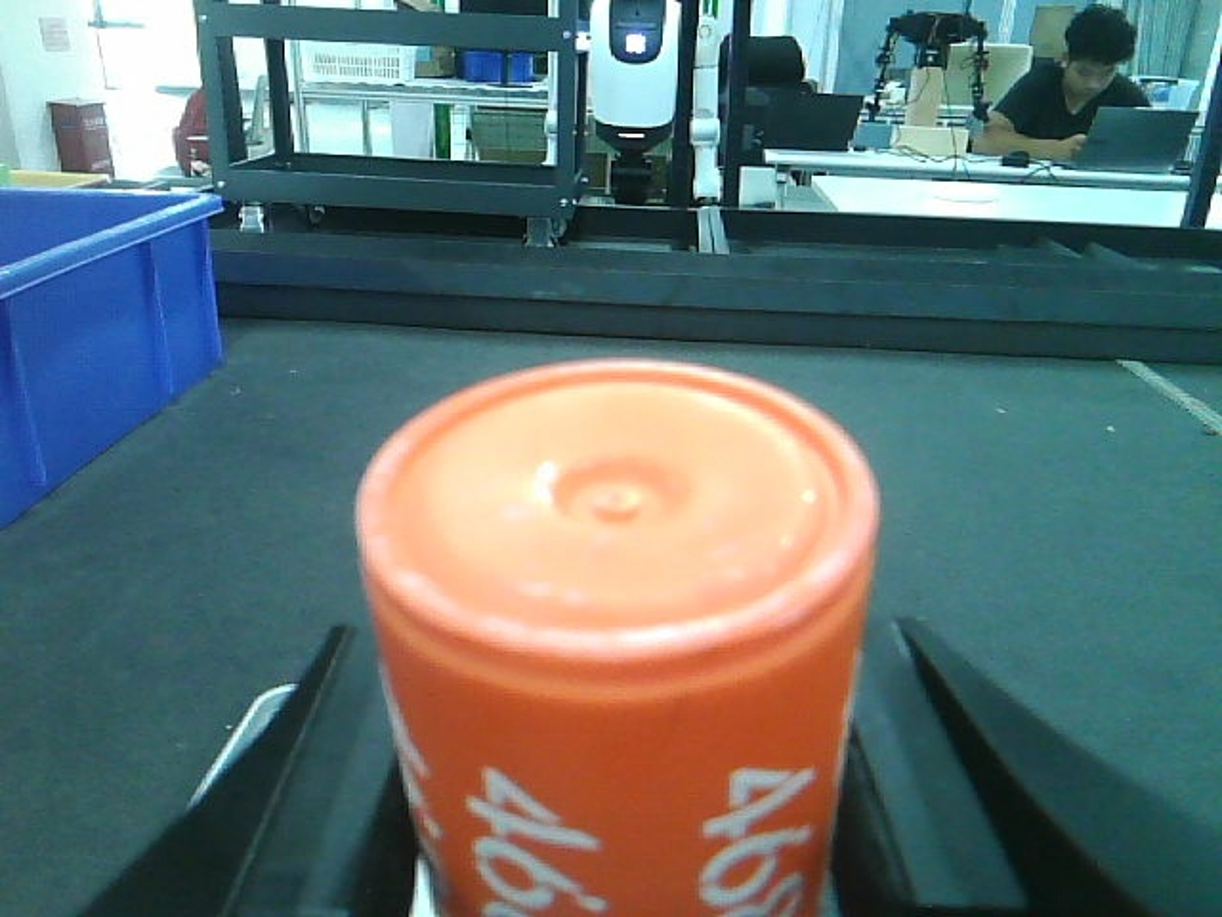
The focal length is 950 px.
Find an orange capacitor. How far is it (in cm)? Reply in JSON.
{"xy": [615, 612], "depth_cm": 7.2}
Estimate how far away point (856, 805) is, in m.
0.084
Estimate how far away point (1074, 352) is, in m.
1.100
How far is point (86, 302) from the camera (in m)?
0.742
